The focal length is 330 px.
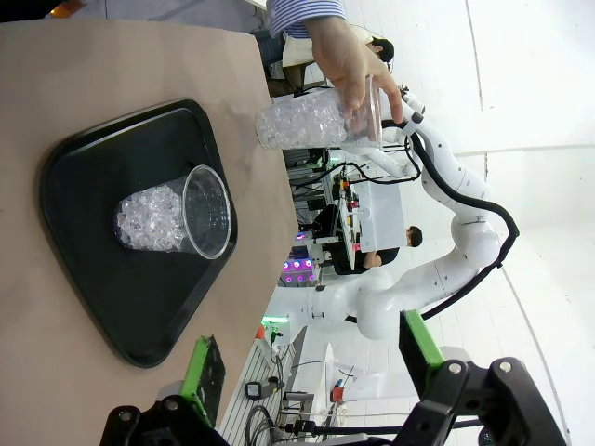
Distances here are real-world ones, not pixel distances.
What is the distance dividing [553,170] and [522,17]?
203.7 centimetres

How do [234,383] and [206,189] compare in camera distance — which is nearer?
[206,189]

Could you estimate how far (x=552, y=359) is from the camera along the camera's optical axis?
89.08 inches

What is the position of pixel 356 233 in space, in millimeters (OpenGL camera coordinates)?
(444, 65, -2856)

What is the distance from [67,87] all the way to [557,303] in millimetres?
3906

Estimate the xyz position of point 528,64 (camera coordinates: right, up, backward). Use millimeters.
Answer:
(2654, 2099, -2951)

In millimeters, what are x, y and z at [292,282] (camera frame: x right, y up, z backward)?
(-122, -408, -3252)

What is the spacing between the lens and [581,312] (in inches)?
99.37

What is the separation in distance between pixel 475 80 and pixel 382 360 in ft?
10.86

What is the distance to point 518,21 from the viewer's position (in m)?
2.71

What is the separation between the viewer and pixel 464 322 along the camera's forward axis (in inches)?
120.37

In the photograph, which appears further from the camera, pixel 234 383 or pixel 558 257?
pixel 558 257

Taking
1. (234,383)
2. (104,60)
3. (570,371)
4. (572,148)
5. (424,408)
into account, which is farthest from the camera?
(572,148)

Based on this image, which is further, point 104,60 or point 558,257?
point 558,257

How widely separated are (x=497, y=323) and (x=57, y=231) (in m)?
3.50

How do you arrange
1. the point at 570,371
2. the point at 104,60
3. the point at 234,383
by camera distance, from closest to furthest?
the point at 104,60 → the point at 234,383 → the point at 570,371

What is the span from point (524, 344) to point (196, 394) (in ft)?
10.92

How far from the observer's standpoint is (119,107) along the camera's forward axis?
326mm

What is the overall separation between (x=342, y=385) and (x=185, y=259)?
1.04m

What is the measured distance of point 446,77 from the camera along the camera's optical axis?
3.39 m

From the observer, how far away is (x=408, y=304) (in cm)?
83.7

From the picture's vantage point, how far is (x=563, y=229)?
12.385 ft

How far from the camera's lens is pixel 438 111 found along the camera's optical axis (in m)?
3.65
